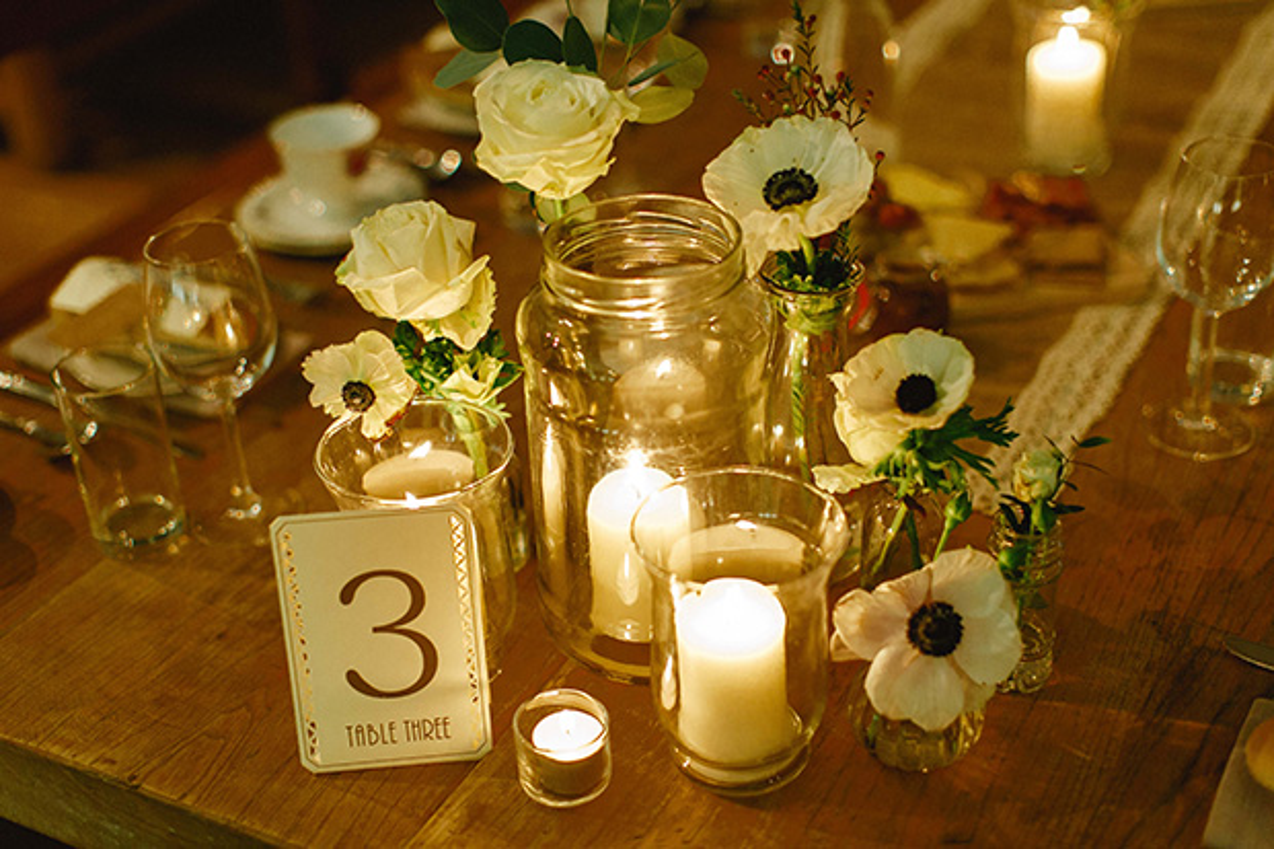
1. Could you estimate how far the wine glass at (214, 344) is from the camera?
46.9 inches
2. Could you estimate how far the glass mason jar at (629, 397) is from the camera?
41.1 inches
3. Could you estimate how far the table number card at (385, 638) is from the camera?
40.3 inches
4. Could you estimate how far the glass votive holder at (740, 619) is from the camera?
38.3 inches
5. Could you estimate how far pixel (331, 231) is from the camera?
60.0 inches
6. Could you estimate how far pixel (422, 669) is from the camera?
40.4 inches
